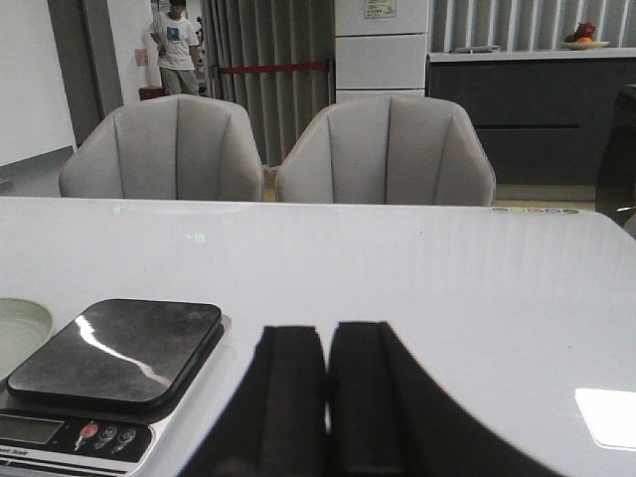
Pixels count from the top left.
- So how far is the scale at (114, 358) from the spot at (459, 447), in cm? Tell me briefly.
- I'd say 38.6 cm.
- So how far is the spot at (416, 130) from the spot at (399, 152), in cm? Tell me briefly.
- I'd say 6.2 cm.
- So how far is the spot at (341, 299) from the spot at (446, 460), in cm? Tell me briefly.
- I'd say 49.2 cm.
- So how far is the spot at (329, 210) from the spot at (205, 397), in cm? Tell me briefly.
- I'd say 50.1 cm.
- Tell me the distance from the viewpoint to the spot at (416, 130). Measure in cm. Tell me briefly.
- Maybe 112.6 cm.
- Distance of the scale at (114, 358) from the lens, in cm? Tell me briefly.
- Approximately 40.4 cm.
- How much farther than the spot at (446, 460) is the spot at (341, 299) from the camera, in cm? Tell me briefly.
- The spot at (341, 299) sits 49.0 cm further back.
